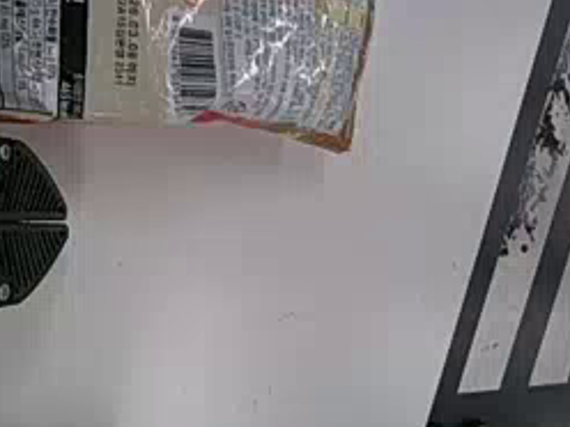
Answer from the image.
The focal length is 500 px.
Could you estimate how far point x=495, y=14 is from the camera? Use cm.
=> 41.1 cm
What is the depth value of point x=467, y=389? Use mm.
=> 2281 mm
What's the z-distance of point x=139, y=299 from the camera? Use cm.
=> 24.7 cm
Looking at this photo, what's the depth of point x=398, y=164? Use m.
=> 0.367 m
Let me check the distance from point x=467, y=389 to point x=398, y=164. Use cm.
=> 219.4 cm
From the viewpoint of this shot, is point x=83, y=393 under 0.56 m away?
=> yes
